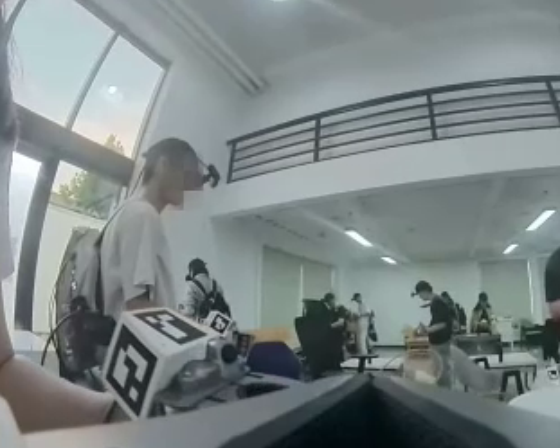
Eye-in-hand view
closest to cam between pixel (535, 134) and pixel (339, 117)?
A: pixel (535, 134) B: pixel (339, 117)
A
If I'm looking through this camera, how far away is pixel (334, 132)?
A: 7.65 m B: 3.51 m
B
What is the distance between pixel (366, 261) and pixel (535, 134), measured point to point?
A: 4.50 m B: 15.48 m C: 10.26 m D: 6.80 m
A
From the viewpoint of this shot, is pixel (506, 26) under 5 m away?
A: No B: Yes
B
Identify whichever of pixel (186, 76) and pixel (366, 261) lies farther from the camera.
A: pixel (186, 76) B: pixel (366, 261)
B
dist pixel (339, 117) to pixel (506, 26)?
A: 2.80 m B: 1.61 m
A
